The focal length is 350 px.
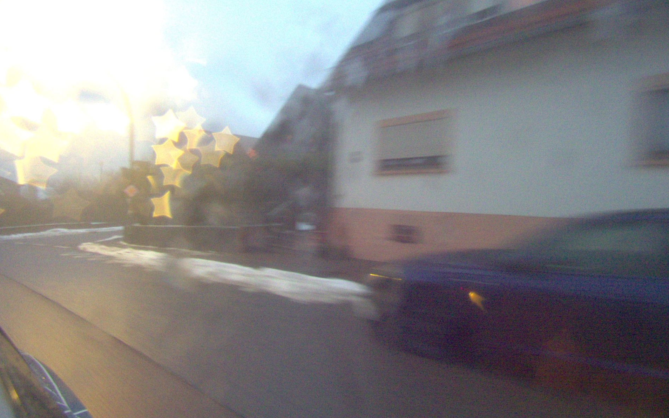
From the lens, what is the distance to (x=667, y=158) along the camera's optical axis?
18.0 ft

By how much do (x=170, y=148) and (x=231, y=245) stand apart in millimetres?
30013

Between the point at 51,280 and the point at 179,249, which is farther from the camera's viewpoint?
the point at 179,249

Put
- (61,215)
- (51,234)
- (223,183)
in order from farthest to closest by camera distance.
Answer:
(61,215) > (51,234) > (223,183)

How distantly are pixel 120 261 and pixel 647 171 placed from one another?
13.3 m

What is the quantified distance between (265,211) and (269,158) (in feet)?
6.57

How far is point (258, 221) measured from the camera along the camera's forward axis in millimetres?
13342

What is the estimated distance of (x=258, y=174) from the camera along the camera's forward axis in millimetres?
13437

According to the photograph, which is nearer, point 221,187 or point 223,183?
point 223,183

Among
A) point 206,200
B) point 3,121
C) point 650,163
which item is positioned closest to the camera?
point 3,121

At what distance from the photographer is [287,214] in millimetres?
12040

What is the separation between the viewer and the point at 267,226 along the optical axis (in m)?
11.9

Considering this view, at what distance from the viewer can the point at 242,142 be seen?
4326 cm

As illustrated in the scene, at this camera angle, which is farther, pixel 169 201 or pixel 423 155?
pixel 169 201

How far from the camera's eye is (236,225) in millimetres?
13447

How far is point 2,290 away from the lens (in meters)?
7.21

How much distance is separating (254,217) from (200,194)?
2.64 meters

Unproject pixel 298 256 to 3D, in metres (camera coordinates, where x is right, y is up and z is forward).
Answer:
(-1.03, -1.34, 10.17)

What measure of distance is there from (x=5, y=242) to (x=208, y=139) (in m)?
21.7

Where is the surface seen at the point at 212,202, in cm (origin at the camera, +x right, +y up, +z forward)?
(-437, 22, 1251)

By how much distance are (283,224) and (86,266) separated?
615 centimetres

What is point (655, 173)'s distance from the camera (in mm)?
5597

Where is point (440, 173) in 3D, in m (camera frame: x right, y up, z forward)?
(2.43, 0.78, 8.01)
